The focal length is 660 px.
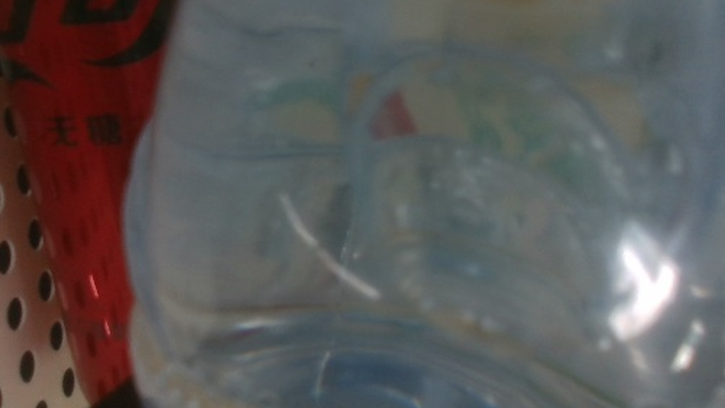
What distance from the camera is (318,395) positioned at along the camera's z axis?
0.337 feet

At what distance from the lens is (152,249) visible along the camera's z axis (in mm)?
188

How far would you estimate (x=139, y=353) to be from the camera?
14.5 centimetres

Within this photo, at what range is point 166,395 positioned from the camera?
0.090 m

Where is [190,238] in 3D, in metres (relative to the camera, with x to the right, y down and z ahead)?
(-0.050, 0.010, 0.192)

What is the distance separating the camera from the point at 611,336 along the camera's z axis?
10.1cm

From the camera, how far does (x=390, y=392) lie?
0.102 meters

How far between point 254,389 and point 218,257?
0.091 m

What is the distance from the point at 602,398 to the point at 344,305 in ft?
0.303

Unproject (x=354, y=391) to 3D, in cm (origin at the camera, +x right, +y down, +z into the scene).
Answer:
(-0.1, 2.9, 10.3)

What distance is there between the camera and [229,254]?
191mm

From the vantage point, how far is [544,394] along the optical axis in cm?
13.3

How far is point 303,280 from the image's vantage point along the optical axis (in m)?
0.189

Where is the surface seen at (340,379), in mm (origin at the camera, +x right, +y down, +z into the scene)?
(-4, 28, 106)
